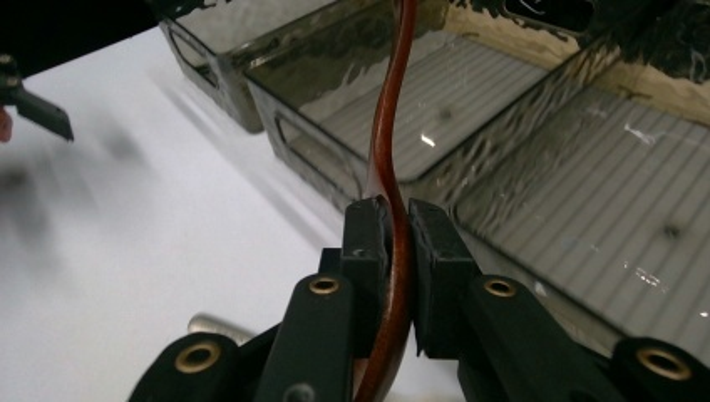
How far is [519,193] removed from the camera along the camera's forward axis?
0.240m

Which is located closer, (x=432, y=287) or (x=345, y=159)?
(x=432, y=287)

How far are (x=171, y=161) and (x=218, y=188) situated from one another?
6.0 centimetres

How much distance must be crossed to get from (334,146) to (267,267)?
0.092m

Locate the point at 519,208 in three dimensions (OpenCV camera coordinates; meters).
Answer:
(0.109, 0.004, 0.236)

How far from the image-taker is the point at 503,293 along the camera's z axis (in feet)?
0.227

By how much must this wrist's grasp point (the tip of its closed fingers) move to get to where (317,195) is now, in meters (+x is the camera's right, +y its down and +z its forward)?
(-0.035, -0.014, 0.151)

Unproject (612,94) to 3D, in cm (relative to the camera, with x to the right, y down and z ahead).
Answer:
(20.9, -8.7, 29.2)

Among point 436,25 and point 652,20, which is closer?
point 652,20

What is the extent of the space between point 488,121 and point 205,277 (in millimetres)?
192

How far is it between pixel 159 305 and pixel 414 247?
19.5 centimetres

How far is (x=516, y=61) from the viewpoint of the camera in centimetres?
34.7

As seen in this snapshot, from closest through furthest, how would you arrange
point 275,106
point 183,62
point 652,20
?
1. point 275,106
2. point 652,20
3. point 183,62

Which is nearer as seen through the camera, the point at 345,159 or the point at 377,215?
the point at 377,215

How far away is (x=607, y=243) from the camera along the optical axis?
21.6 centimetres

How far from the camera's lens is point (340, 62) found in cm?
31.0

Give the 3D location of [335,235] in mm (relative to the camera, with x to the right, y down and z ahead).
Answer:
(-12, 22, 240)

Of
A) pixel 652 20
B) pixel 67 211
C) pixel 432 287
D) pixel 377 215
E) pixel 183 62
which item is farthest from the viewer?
pixel 183 62

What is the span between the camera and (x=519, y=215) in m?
0.234

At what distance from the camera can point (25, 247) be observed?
26.2 cm

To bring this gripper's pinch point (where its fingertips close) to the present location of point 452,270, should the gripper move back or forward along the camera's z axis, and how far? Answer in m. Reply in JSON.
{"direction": "back", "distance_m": 0.039}

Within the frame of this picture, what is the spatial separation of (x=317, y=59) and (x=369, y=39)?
0.056 m

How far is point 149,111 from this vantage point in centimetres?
35.4

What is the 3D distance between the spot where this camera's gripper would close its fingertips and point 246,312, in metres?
0.136

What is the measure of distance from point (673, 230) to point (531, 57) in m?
0.199

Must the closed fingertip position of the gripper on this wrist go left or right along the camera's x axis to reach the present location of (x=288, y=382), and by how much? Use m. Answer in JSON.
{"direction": "left", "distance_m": 0.018}

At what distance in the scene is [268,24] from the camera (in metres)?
0.428
